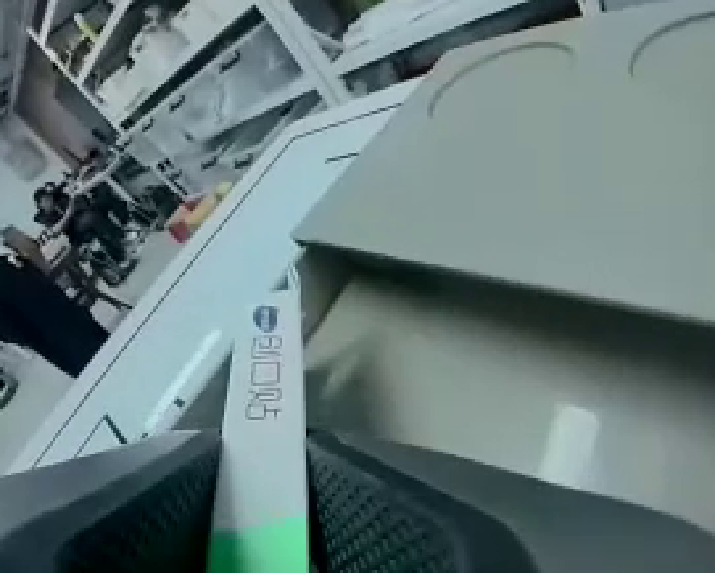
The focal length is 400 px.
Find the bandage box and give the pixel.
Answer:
(259, 458)

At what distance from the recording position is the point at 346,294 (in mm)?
221

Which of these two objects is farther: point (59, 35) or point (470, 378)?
point (59, 35)

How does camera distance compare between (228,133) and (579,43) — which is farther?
(228,133)

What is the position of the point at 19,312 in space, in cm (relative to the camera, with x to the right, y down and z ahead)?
(-126.5, 14.4, 118.2)

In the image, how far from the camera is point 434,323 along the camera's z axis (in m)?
0.182

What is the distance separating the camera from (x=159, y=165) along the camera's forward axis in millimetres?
2704

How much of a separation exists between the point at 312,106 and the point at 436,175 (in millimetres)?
1934

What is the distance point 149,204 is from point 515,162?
146.75 inches

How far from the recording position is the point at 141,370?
0.993 feet

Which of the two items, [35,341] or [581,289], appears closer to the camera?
[581,289]

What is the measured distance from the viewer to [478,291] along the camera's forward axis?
0.580 feet

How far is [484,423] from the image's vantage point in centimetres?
14.7

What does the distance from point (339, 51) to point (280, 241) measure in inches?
57.76

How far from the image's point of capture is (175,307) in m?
0.344

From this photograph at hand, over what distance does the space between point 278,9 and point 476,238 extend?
154.1 centimetres

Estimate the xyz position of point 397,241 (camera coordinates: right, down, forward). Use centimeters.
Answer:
(1.6, -1.7, 16.0)

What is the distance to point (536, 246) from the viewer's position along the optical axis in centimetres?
12.4
